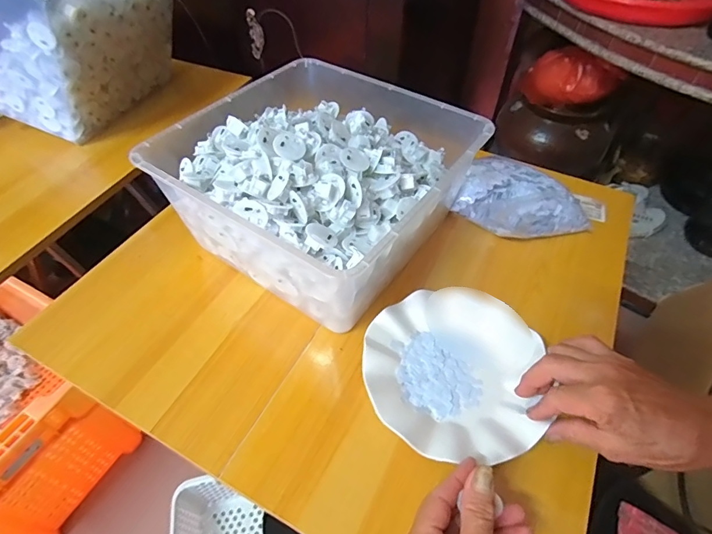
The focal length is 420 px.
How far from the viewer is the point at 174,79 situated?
854mm

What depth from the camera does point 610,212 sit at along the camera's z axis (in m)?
0.59

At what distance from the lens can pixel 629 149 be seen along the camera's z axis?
125.9 centimetres

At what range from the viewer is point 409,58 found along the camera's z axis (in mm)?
1241

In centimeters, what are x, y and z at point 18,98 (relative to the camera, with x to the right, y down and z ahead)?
(-52.0, -25.9, 64.6)

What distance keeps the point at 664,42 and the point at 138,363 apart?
101.7 cm

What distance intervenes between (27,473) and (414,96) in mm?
799

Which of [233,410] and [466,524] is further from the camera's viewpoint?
[233,410]

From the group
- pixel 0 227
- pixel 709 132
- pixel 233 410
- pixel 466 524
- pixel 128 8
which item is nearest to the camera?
pixel 466 524

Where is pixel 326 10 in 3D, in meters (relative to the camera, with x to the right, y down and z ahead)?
(-0.052, -0.457, 0.748)

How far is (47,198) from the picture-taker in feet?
1.95

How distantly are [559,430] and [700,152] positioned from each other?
3.915 feet

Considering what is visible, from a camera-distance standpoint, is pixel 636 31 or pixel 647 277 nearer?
pixel 636 31

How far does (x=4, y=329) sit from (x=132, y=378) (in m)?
0.86

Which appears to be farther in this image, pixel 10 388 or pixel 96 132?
pixel 10 388

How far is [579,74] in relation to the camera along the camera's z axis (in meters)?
1.01

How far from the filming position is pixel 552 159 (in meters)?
1.11

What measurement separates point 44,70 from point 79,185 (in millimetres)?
208

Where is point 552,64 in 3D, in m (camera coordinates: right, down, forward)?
(0.484, -0.497, 1.031)

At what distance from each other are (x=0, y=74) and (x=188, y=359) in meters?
0.53

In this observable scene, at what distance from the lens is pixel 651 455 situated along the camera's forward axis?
0.30 metres

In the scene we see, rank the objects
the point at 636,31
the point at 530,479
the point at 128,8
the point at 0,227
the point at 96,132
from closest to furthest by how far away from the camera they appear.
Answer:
1. the point at 530,479
2. the point at 0,227
3. the point at 128,8
4. the point at 96,132
5. the point at 636,31

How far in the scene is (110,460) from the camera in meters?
0.84
